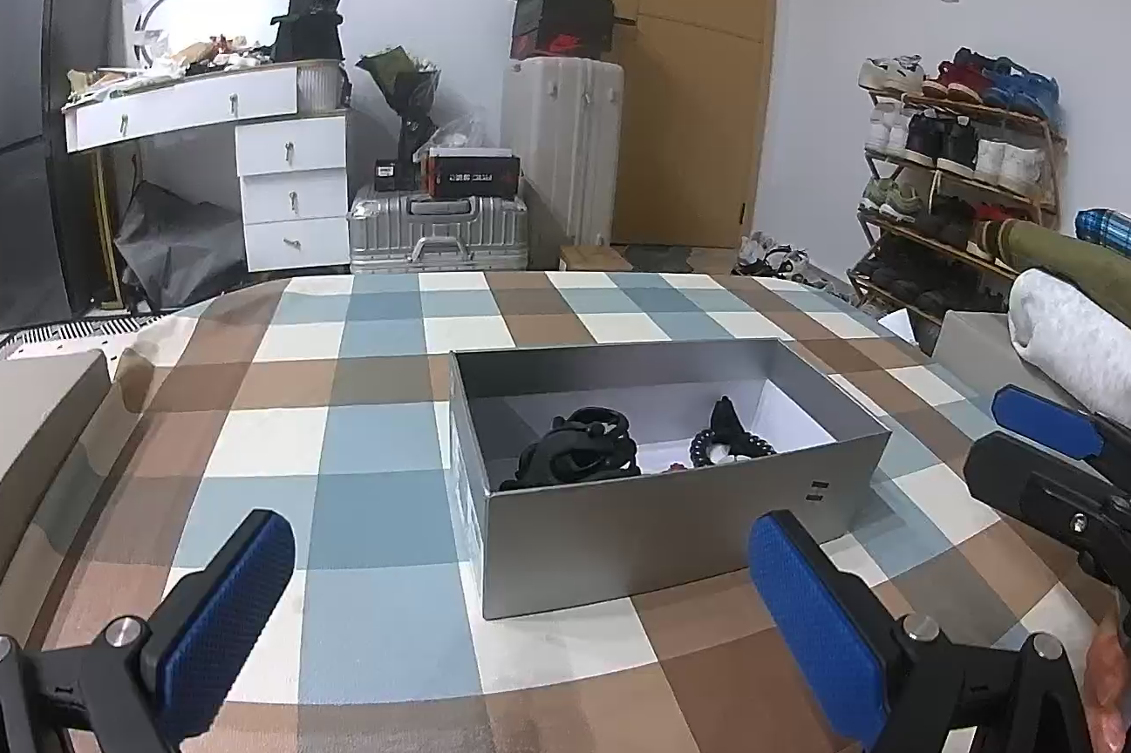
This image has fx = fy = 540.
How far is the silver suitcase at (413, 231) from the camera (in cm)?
141.5
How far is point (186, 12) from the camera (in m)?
1.328
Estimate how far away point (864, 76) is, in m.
1.242
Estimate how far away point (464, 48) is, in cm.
167.7
